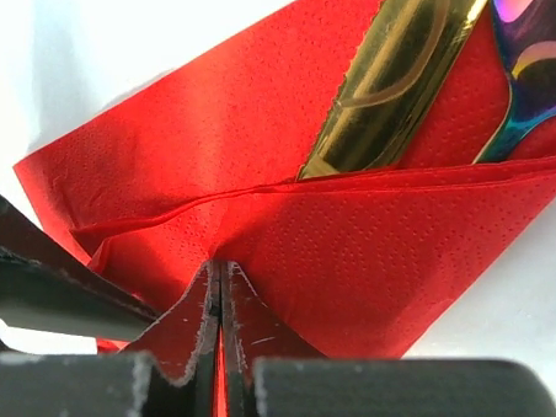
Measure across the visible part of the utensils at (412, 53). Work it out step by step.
Real span ≈ 1.7 cm
Endpoints: (368, 30), (446, 72)
Span in the image = √((446 - 368)² + (72 - 30)²) = 89 px
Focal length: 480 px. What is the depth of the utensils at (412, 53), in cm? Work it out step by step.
Distance = focal length · real span / span in the image = 480 · 1.7 / 89 = 9.2 cm
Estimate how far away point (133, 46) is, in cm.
13.9
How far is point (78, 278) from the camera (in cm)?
14.9
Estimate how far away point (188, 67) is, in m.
0.129
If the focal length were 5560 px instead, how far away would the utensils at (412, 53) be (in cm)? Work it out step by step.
Distance = focal length · real span / span in the image = 5560 · 1.7 / 89 = 106.2 cm
